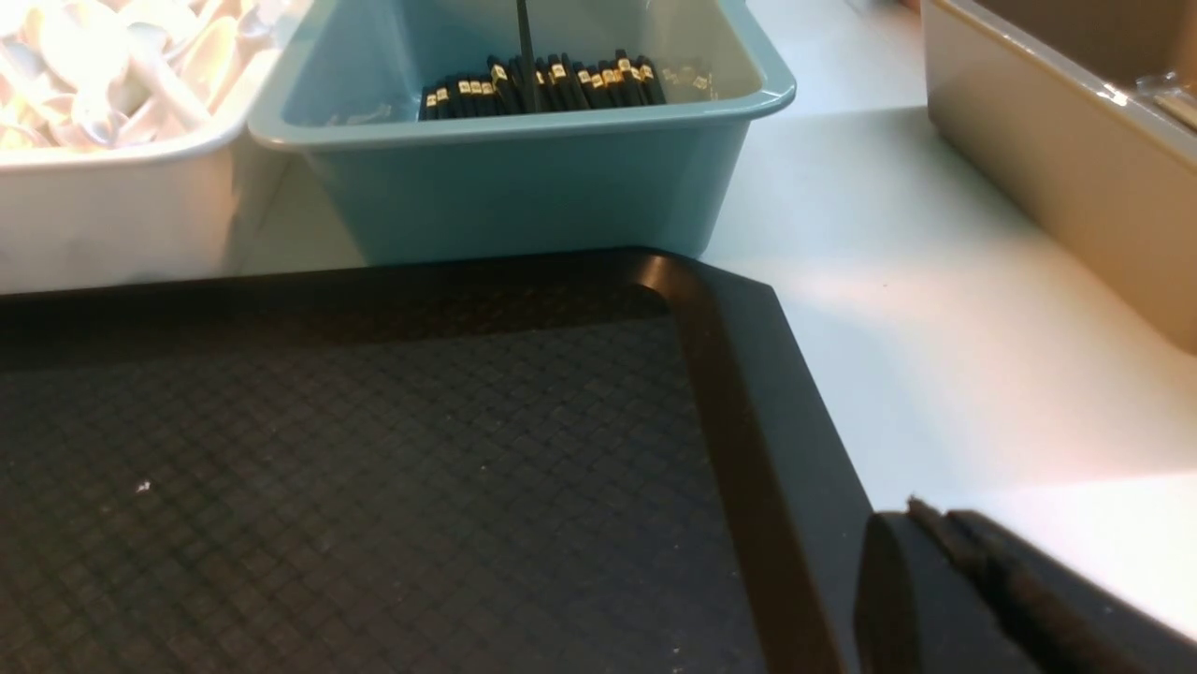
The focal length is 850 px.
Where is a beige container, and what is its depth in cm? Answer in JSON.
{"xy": [1067, 140], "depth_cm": 38.6}
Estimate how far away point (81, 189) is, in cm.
34.2
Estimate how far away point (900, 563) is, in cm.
9.6
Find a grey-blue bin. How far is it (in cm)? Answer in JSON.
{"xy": [525, 177], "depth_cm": 35.9}
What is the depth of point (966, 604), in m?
0.091
